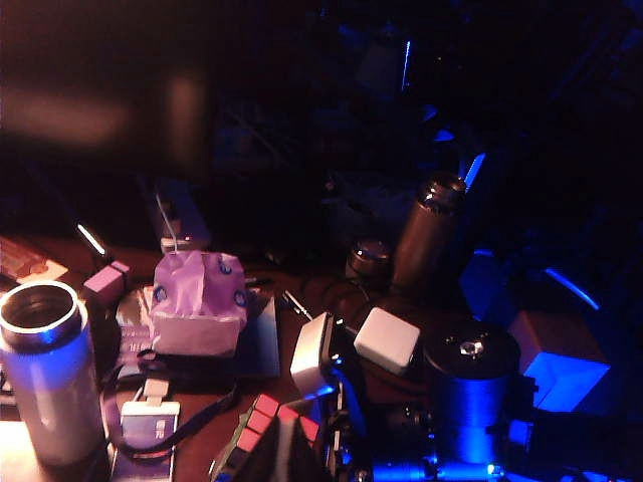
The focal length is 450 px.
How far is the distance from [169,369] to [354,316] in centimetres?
27.9

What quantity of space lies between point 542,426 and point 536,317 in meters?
0.445

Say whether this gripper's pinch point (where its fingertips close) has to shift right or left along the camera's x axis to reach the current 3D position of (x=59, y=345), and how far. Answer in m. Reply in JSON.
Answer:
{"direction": "left", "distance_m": 0.202}

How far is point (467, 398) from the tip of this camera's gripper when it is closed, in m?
0.230

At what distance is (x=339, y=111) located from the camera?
3.317ft

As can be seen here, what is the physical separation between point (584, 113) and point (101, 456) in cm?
234.3

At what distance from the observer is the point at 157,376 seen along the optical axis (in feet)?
1.773

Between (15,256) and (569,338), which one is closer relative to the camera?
(15,256)

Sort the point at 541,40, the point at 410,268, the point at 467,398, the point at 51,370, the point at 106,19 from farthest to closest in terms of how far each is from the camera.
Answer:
the point at 541,40
the point at 410,268
the point at 106,19
the point at 51,370
the point at 467,398

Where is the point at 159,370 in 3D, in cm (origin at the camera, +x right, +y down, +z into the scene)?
(-20.3, 15.2, 54.4)

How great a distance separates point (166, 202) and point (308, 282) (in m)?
0.254

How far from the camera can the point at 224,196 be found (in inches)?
33.90

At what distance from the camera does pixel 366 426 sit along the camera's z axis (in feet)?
1.098

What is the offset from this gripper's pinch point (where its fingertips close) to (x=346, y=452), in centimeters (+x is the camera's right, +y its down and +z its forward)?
(2.1, 11.2, 23.1)

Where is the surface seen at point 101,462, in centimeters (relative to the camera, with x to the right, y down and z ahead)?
(-23.1, 22.3, 46.3)

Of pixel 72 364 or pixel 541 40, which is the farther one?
pixel 541 40

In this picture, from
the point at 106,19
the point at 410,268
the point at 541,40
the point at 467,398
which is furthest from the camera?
the point at 541,40

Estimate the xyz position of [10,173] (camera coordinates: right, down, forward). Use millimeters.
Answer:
(-518, -112, 742)

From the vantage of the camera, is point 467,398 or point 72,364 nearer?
point 467,398

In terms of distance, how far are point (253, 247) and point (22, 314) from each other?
16.29 inches

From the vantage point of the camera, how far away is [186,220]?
0.748m

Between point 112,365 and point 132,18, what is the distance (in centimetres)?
40.4

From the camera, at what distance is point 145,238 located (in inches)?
29.11

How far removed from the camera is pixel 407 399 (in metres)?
0.603

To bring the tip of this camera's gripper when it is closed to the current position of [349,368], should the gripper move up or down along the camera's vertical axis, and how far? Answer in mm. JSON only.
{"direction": "down", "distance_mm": 49}

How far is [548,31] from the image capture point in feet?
7.458

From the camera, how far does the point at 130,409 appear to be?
0.508 m
